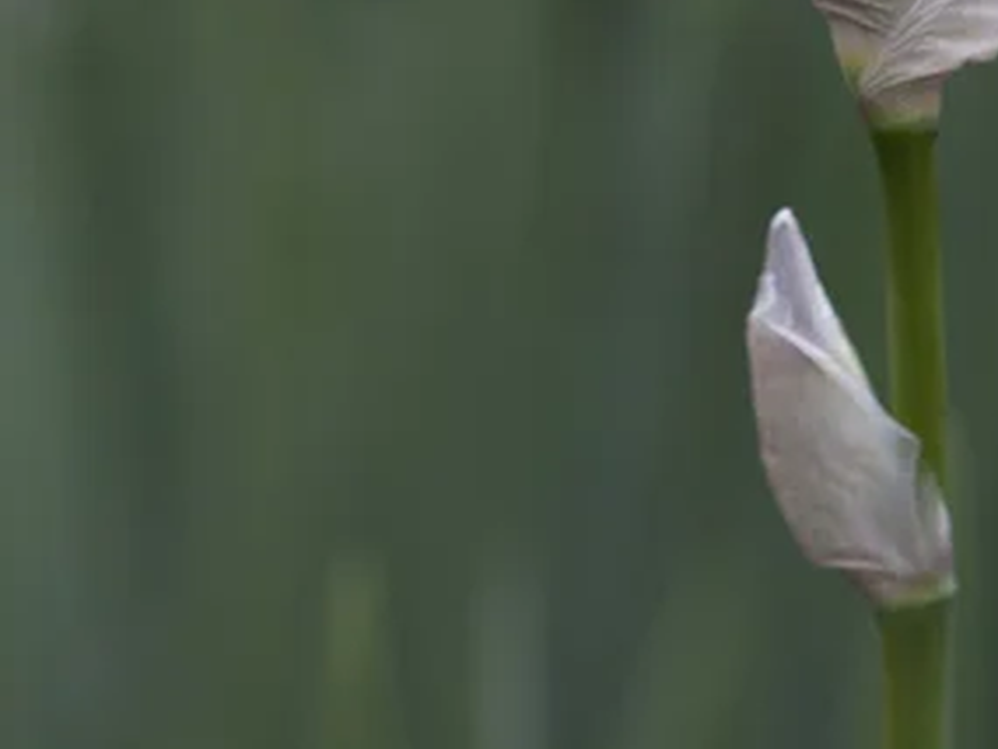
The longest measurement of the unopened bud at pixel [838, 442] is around 2 in.
